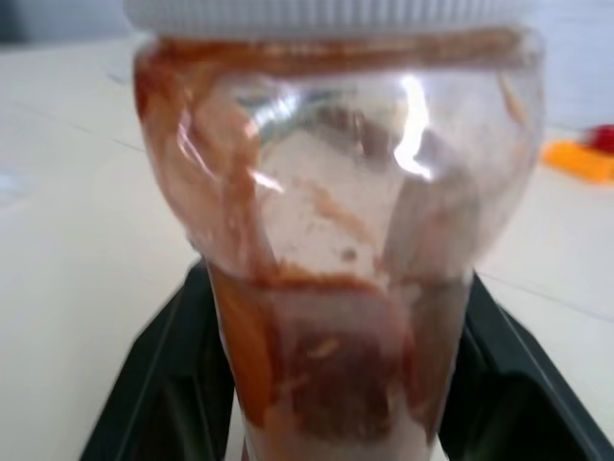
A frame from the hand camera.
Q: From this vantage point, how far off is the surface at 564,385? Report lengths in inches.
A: 2.4 in
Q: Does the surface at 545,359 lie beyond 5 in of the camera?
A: No
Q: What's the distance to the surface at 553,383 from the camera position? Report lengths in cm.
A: 6.1 cm
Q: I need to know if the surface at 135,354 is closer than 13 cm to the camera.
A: Yes
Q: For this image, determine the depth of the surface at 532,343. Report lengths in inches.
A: 2.6 in
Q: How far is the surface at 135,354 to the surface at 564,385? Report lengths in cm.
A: 7.1 cm
